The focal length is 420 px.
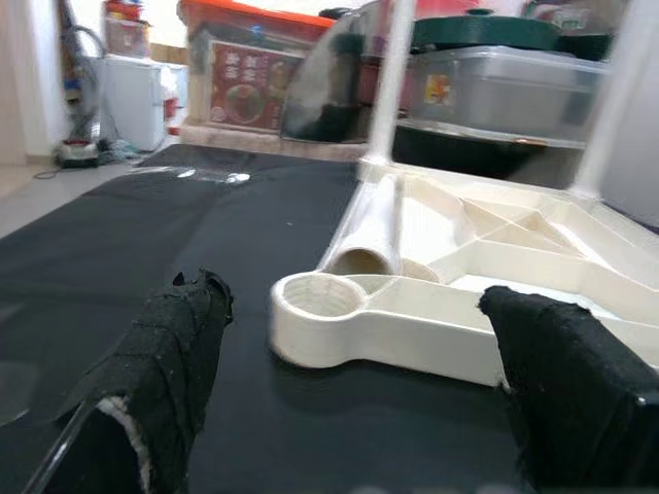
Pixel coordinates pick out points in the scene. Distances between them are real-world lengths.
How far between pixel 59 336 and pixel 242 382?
11.1 cm

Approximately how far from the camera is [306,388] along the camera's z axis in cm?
22.7

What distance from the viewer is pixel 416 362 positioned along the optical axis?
25.2cm

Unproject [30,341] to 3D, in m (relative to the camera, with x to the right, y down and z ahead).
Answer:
(-0.168, 0.053, 0.230)

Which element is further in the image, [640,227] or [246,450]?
[640,227]

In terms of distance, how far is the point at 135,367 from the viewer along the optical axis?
62mm

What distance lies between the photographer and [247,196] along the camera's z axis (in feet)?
1.75

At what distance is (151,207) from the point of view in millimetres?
450

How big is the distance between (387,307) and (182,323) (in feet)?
0.71

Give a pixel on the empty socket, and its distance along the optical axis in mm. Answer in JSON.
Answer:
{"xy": [319, 295], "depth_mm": 269}

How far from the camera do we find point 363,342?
0.25 m

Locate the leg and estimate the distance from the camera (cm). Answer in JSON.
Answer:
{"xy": [376, 222], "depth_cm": 35.9}

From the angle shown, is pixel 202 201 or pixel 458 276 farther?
pixel 202 201

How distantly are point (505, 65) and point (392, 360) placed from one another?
0.67 m

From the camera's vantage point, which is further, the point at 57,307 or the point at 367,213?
the point at 367,213

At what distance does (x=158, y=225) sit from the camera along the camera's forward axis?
0.40 meters

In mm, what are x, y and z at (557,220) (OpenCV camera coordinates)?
(305, -35, 566)

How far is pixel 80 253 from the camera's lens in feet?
1.08

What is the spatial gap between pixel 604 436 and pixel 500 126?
0.81m
